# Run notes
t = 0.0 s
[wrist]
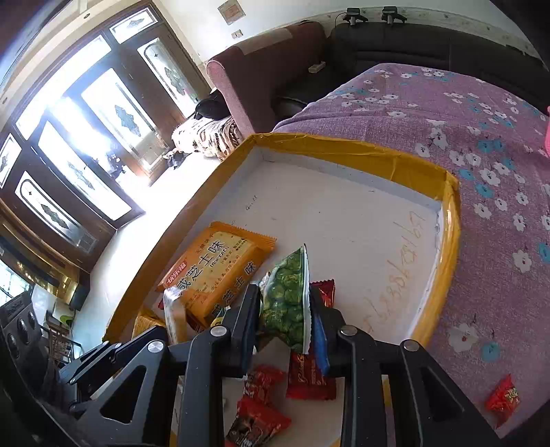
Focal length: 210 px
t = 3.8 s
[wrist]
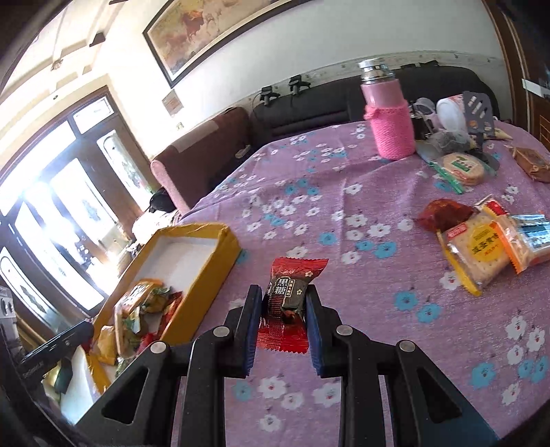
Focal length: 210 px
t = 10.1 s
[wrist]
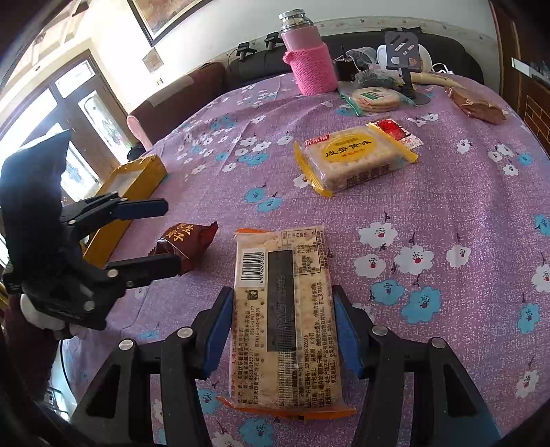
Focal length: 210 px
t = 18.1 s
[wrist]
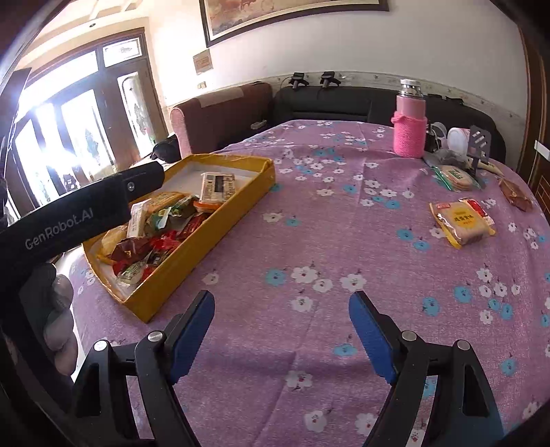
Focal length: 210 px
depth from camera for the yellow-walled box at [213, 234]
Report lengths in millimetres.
Approx. 255 mm.

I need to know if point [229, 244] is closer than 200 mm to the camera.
Nope.

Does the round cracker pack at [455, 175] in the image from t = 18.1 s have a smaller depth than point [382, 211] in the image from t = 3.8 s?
Nope.

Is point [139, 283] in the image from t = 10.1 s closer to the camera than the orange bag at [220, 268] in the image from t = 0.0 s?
Yep.

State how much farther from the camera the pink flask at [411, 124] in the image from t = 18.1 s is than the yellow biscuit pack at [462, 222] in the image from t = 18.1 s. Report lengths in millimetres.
Approx. 133 mm.

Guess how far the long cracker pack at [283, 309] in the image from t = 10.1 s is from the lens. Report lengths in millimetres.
Approx. 105 mm.

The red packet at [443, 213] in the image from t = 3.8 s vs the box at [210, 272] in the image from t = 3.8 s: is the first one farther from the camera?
Nope.

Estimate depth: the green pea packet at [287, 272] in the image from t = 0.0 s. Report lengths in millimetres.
Approx. 114 mm.

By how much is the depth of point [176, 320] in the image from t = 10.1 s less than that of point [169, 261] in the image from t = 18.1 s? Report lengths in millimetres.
51 mm.

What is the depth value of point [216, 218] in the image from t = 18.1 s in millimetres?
Approx. 251 mm.

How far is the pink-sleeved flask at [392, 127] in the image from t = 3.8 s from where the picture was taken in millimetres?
Approx. 282 mm.

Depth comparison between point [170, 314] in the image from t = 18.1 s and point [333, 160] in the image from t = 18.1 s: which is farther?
Point [333, 160] in the image from t = 18.1 s.

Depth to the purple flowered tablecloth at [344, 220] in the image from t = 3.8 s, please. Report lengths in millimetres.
Approx. 267 mm.

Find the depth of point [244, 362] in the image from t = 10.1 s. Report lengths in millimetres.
Approx. 90 mm.

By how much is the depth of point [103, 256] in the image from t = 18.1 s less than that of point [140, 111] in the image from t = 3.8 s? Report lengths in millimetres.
1907 mm.

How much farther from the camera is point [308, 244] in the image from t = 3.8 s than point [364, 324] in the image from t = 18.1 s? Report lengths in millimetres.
176 mm.

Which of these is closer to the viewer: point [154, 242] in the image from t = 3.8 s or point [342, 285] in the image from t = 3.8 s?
Point [342, 285] in the image from t = 3.8 s.

